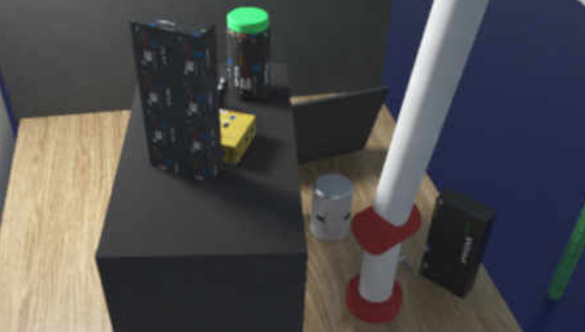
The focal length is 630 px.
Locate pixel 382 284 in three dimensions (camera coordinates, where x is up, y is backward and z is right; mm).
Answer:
(-189, -999, 145)

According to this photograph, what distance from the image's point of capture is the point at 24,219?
1.214m

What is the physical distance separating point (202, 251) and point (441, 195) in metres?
0.472

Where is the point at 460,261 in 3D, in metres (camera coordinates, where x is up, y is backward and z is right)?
(-0.158, -1.043, 0.281)

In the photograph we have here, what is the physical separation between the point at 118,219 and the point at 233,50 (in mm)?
306

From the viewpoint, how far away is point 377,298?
101.9 cm

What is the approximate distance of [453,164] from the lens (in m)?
2.863

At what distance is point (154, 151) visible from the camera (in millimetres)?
806

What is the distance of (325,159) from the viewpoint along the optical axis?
1400 millimetres

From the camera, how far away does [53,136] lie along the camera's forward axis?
1.439m

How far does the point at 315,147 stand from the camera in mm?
1350

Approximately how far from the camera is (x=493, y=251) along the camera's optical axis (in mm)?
2411
